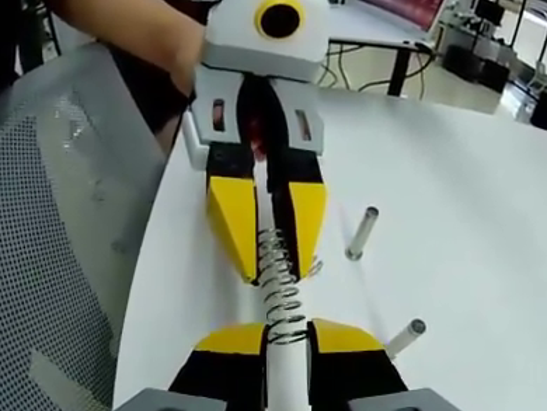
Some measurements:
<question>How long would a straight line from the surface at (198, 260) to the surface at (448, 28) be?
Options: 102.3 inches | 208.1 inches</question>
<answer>208.1 inches</answer>
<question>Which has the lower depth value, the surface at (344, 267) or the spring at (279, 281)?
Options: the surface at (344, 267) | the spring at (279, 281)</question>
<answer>the spring at (279, 281)</answer>
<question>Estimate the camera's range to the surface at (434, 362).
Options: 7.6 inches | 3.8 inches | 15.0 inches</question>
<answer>7.6 inches</answer>
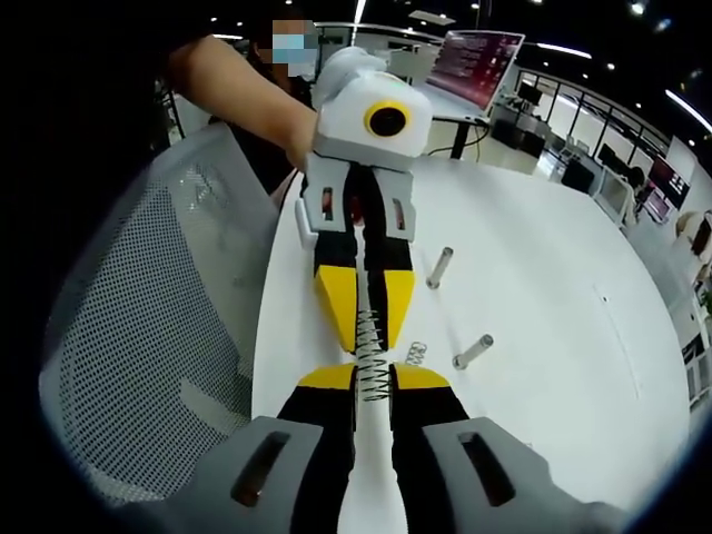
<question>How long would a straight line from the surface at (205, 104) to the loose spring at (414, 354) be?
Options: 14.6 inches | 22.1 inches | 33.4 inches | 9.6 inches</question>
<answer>14.6 inches</answer>
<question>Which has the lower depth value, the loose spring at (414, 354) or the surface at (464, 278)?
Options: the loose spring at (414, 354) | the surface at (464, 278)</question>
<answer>the loose spring at (414, 354)</answer>
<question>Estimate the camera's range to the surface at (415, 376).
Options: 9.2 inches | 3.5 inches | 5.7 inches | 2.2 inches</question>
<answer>3.5 inches</answer>
